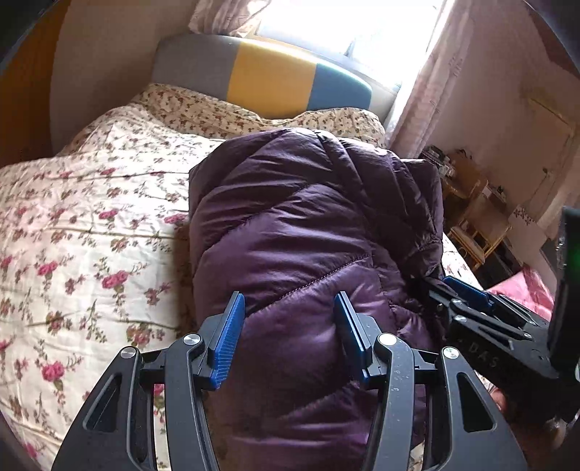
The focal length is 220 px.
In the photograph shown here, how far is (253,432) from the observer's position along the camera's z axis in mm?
88

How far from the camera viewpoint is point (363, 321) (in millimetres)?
92

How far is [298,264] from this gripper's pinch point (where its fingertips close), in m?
0.023

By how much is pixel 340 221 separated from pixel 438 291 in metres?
0.093

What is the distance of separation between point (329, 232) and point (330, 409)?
11.0 centimetres

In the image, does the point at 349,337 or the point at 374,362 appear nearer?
the point at 374,362

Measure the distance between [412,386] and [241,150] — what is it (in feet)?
0.670

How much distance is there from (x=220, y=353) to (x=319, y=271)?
0.076 metres

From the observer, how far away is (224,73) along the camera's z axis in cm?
71.5

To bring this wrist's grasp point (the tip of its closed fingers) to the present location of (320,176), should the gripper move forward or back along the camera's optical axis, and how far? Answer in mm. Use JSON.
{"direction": "forward", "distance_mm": 35}

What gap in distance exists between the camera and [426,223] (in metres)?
0.154

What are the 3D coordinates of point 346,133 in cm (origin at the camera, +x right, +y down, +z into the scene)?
(28.7, -55.3, 101.0)

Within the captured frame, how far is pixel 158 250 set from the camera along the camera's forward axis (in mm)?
220

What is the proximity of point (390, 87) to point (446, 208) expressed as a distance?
3.306ft

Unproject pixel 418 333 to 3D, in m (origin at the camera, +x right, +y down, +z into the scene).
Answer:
(0.089, 0.063, 0.127)

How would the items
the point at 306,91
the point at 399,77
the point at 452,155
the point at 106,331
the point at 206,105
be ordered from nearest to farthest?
the point at 106,331, the point at 206,105, the point at 306,91, the point at 399,77, the point at 452,155

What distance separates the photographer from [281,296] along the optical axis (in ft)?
0.401

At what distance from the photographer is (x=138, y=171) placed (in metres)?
0.301

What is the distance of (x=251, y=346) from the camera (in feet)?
0.349

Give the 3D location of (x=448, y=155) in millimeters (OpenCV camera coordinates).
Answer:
(1524, -834, 1615)

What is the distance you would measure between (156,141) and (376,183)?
0.601 meters

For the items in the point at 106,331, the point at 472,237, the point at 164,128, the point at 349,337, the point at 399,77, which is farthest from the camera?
the point at 472,237

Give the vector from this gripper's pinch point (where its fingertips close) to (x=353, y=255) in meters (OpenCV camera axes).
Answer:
(0.043, -0.026, 0.013)

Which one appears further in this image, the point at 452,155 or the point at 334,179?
the point at 452,155

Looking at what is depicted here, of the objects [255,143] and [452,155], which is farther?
[452,155]

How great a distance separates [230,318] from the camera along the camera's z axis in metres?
0.096

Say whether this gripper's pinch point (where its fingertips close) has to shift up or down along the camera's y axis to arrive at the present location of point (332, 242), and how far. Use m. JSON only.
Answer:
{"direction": "up", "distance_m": 0.035}
